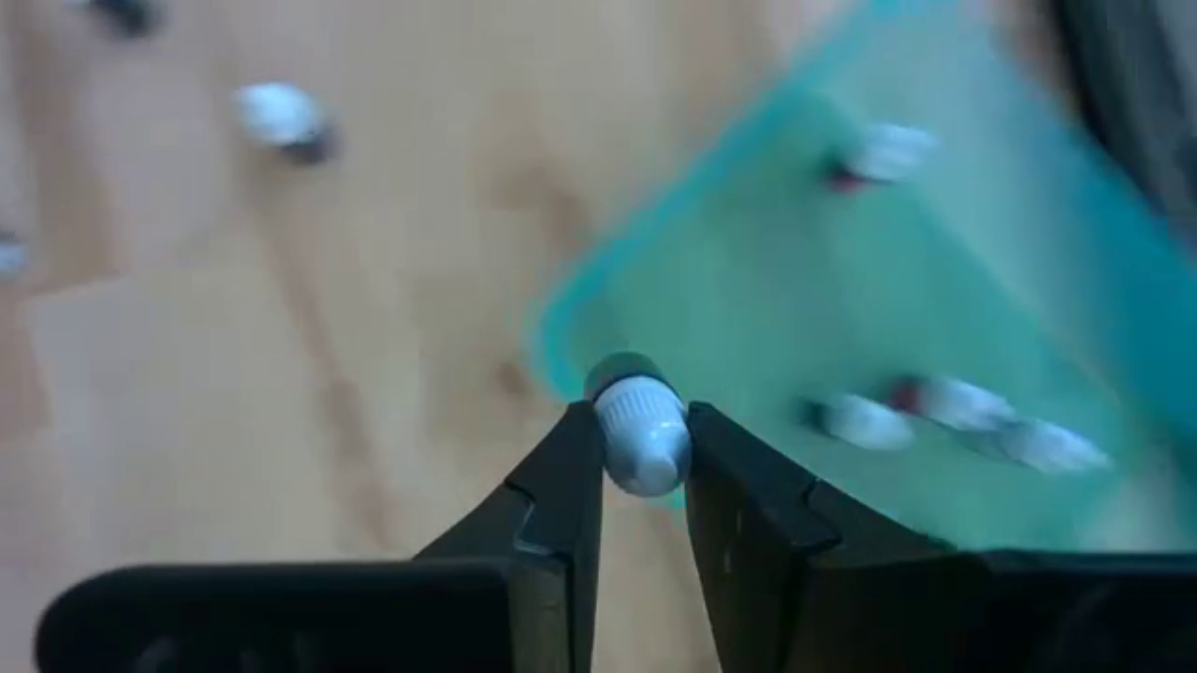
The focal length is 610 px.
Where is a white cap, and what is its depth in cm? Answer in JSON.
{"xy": [638, 404], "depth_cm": 10.2}
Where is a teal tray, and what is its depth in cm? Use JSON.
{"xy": [995, 273], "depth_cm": 27.2}
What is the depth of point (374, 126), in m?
0.245
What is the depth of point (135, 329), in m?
0.232
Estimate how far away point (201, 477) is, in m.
0.234
